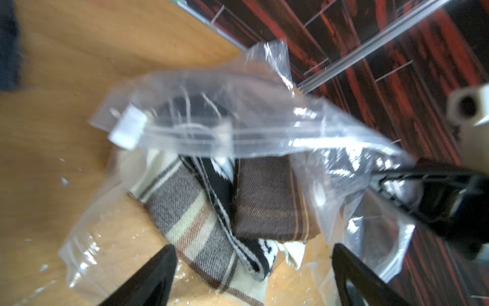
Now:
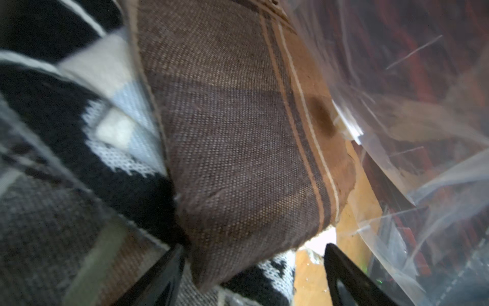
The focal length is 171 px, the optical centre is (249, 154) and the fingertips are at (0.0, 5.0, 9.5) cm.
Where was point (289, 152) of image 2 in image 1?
[286, 190]
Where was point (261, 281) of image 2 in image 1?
[259, 249]
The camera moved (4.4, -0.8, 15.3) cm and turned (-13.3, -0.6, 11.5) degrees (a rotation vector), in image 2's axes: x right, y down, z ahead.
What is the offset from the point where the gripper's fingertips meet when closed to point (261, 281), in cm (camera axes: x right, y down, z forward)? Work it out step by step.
Match in image 1: (259, 249)
Lens distortion: small
Corrected for the turn = (259, 249) rotated by (13.3, 0.6, -11.5) degrees = (273, 199)
Disparity in y = 199 - 281 = -82 px
Pixels from centre = 199 - 154 = 45 px
Depth = (focal length * move down - pixels from centre * move ahead) / disparity = (171 * (-0.8) - 45 * 15.3) / (-82) = (-136.8 - 688.5) / (-82) = -825.3 / (-82) = 10.1 cm
Right of the camera: about 0.7 cm
Down from the camera: about 7.0 cm
From the fingertips = (right, down, depth) - fingertips = (0.7, 7.0, 10.1) - (0.0, 5.0, 9.5) = (0.7, 2.0, 0.6) cm
Between the fingers? no
